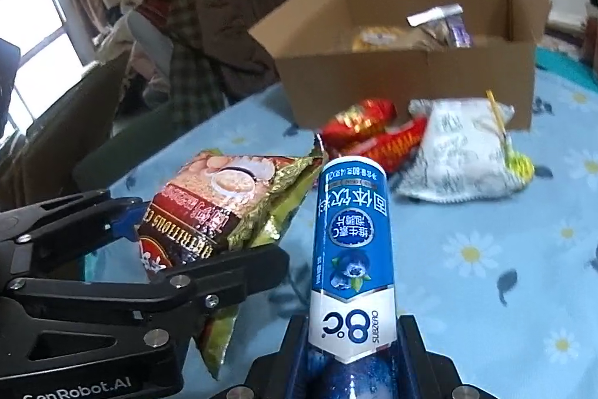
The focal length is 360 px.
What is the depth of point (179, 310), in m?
0.10
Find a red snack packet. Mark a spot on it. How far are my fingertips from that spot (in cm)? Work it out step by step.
Where the fingertips would meet: at (356, 329), depth ~ 12.9 cm
Red snack packet: at (391, 147), depth ~ 25.2 cm
Ahead = object depth - fingertip depth = 25.2 - 12.9 = 12.3 cm
Right of the fingertips ~ 2.5 cm
Down from the fingertips ~ -9.4 cm
Straight-line distance = sqrt(ahead**2 + right**2 + down**2) = sqrt(12.3**2 + 2.5**2 + (-9.4)**2) = 15.7 cm
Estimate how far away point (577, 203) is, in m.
0.22
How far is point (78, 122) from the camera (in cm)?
72.0
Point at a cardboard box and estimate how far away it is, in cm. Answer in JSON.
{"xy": [309, 32], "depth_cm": 34.2}
